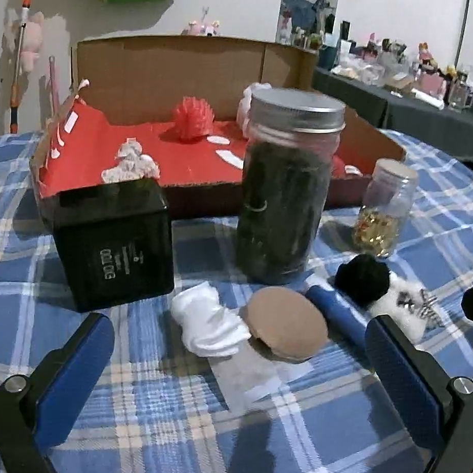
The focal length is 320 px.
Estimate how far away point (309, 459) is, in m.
0.124
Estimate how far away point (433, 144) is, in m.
0.966
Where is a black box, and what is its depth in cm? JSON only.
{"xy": [111, 245], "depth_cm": 16.8}
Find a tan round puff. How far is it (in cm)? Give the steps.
Pixel: (286, 322)
Endpoints: (254, 292), (317, 351)
Size in the image = sqrt((317 - 254)**2 + (351 - 292)**2) = 86 px
Real size ~ 5.2 cm
Depth = focal length * real size / size in the image = 320 * 5.2 / 86 = 19.3 cm
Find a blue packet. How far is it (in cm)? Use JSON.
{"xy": [335, 311], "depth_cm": 19.3}
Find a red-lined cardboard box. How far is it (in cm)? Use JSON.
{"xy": [373, 134], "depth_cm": 34.1}
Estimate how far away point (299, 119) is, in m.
0.157
